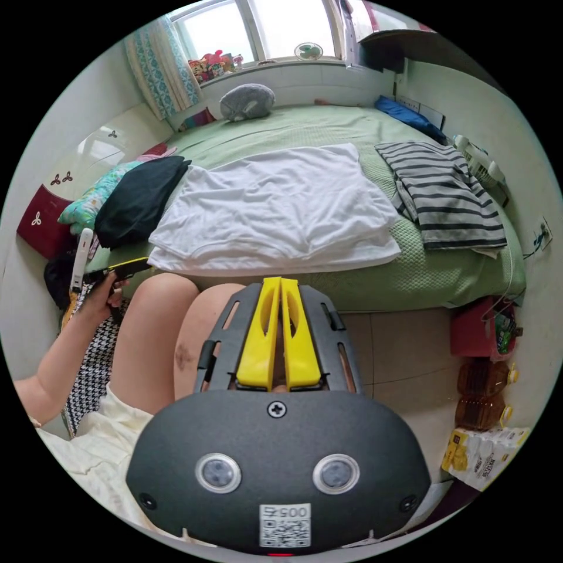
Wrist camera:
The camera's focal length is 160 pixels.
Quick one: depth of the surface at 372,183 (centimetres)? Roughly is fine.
About 25 centimetres.
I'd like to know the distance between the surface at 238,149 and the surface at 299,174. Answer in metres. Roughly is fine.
Roughly 0.36 metres.
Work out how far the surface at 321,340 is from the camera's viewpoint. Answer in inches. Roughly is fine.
Somewhere near 3 inches.
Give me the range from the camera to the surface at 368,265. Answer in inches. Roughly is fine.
About 10 inches.
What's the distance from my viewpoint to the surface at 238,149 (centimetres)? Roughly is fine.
The camera is 49 centimetres from the surface at 238,149.
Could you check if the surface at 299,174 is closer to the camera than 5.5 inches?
No.
